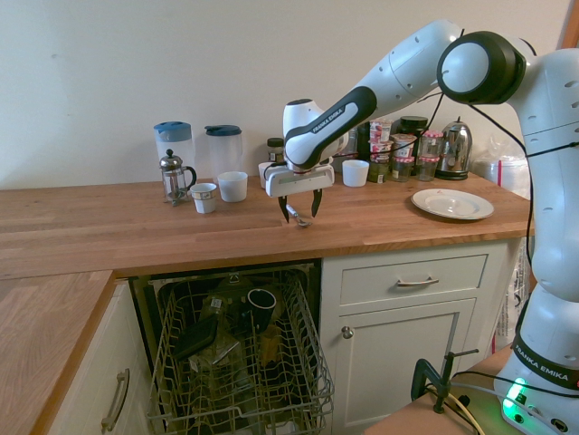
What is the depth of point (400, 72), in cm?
66.4
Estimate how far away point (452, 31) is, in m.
0.612
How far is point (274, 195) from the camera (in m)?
1.011
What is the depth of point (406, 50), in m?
0.649
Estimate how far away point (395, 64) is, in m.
0.667
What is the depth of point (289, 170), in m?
0.990
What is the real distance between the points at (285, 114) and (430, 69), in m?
0.379
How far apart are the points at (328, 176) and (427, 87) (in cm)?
41.4
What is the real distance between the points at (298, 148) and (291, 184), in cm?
20.9
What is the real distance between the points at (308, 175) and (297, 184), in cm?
4.2
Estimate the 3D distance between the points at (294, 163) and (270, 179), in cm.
15.7
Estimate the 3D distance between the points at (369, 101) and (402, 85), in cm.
6.4
